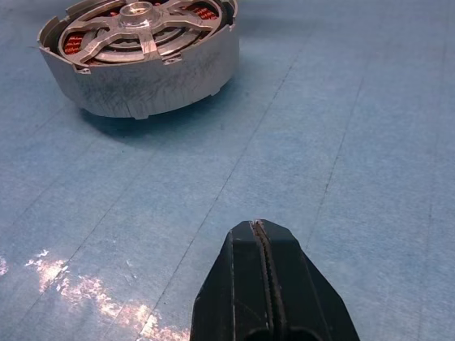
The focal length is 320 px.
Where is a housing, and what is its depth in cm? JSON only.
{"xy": [140, 77], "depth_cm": 13.3}
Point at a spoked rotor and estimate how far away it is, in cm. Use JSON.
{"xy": [135, 19], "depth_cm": 15.3}
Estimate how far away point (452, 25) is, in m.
0.200
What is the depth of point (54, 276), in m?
0.114
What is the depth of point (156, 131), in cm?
15.8
